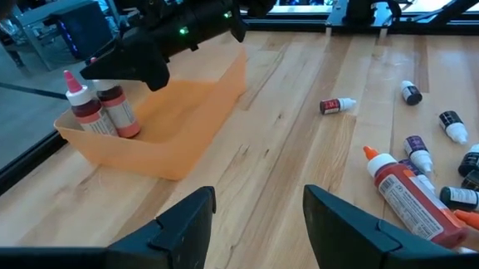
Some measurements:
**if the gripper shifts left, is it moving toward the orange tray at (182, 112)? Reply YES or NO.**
YES.

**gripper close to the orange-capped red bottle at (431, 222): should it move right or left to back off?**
Left.

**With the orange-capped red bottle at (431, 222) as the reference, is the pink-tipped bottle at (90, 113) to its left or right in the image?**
Left.

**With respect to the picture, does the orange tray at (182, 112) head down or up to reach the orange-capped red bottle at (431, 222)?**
Down.

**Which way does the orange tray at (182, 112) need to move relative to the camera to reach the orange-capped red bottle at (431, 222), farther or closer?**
Closer.

